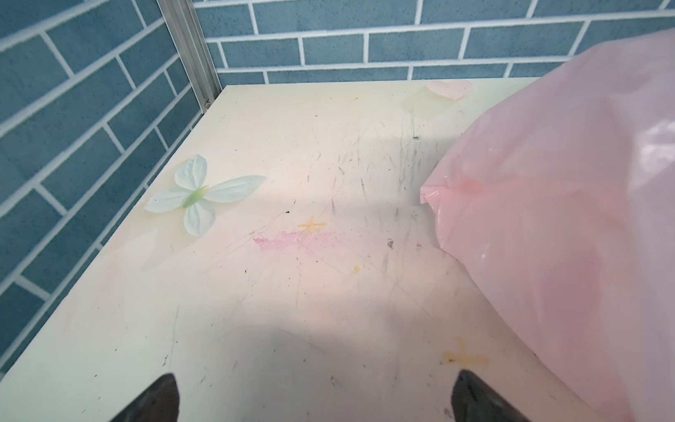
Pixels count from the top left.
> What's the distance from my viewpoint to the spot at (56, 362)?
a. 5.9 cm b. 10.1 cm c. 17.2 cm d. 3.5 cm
c
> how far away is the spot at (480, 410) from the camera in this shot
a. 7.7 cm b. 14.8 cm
a
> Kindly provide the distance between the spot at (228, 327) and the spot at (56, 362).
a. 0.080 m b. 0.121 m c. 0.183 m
b
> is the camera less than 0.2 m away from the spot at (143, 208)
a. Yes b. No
b
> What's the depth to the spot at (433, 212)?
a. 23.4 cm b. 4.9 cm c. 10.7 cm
a
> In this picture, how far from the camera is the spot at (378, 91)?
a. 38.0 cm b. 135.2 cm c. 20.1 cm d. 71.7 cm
a
